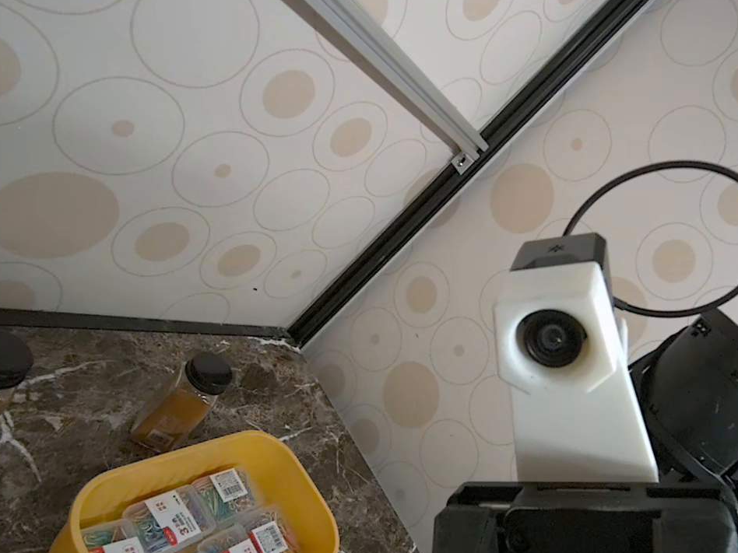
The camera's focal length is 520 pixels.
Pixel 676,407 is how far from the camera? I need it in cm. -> Roughly 20.4 centimetres.
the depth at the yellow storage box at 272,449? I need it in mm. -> Around 622 millimetres.
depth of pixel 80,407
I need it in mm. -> Around 582 millimetres.
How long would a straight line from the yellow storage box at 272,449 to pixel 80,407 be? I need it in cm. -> Just about 18.3 centimetres.
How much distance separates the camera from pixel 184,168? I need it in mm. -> Somewhere near 630 millimetres.
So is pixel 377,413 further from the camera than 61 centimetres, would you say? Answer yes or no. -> yes
